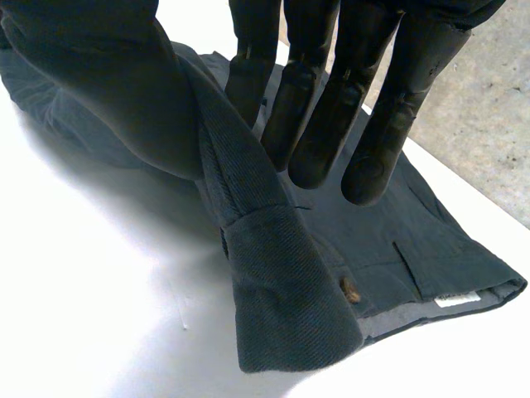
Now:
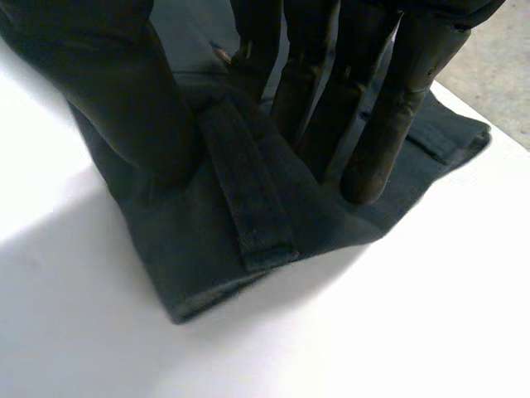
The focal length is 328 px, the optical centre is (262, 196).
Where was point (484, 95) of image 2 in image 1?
out of view
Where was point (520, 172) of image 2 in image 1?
out of view
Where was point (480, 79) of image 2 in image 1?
out of view
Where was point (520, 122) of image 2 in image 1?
out of view
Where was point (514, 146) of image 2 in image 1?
out of view
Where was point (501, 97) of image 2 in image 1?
out of view
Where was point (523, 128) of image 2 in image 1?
out of view
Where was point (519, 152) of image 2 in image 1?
out of view
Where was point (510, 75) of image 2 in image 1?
out of view
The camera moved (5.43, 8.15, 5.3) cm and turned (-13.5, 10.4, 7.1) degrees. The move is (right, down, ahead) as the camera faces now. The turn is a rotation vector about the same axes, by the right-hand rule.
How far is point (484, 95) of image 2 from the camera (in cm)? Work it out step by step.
Same point in image 1: out of view, so can't triangulate
Depth by eye ~ 55.3 cm
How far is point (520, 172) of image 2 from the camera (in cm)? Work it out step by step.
Same point in image 1: out of view, so can't triangulate
Depth by eye ~ 45.6 cm
